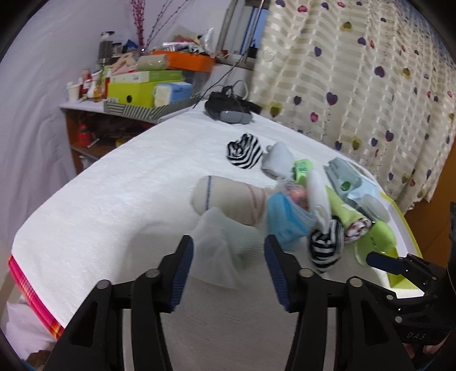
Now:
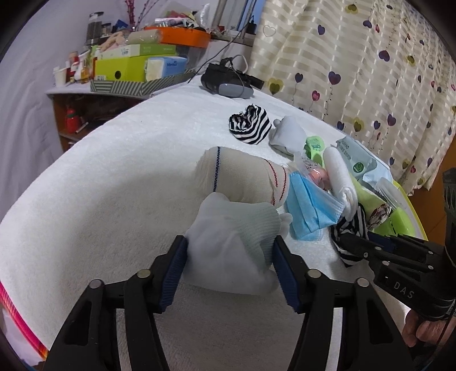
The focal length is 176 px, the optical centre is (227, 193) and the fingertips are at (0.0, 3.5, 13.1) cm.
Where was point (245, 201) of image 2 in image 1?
[231, 218]
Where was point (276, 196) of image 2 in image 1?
[254, 215]
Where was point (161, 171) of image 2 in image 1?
[167, 190]
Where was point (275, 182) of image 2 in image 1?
[254, 204]
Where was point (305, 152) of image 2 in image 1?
[292, 174]
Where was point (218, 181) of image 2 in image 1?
[209, 204]
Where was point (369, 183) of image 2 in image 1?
[353, 200]
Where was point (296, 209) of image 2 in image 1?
[275, 223]
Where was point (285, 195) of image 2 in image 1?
[263, 214]
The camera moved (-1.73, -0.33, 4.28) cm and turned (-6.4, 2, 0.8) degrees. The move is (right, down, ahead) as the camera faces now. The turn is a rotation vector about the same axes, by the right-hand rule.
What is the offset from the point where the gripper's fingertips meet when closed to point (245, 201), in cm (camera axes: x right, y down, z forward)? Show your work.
Same point in image 1: (231, 218)
Lens distortion: small
With the camera's turn undone = (231, 218) rotated by (6.4, -2, -0.8) degrees = (225, 198)
Shift in x = 225 − 245 = -20 px
Pixels from centre = 225 − 227 = -2 px
Depth = (focal length × move right − pixels from centre × move ahead) / shift = (176 × (-1.73) − (-2) × 4.28) / (-20) = (-304.48 − (-8.56)) / (-20) = -295.92 / (-20) = 14.8 cm
Right of the camera = (x − centre x) × depth / focal length = (245 − 227) × 14.8 / 176 = 1.5 cm
Down from the camera = (y − centre y) × depth / focal length = (201 − 193) × 14.8 / 176 = 0.7 cm
Offset = (right, down, depth) − fingertips = (1.5, 0.7, 14.8) − (0.0, 3.5, 13.1) = (1.5, -2.8, 1.7) cm
Would the fingertips close on that exact spot? no
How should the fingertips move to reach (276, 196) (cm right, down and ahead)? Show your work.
Same point in image 1: (254, 215)
Lens distortion: small
With the camera's turn undone = (254, 215) rotated by (6.4, -2, -0.8) degrees = (248, 195)
Shift in x = 248 − 276 = -28 px
Pixels from centre = 248 − 227 = 21 px
Depth = (focal length × move right − pixels from centre × move ahead) / shift = (176 × (-1.73) − 21 × 4.28) / (-28) = (-304.48 − 89.88) / (-28) = -394.36 / (-28) = 14.1 cm
Right of the camera = (x − centre x) × depth / focal length = (276 − 227) × 14.1 / 176 = 3.9 cm
Down from the camera = (y − centre y) × depth / focal length = (196 − 193) × 14.1 / 176 = 0.2 cm
Offset = (right, down, depth) − fingertips = (3.9, 0.2, 14.1) − (0.0, 3.5, 13.1) = (3.9, -3.3, 1.0) cm
Would the fingertips close on that exact spot? no
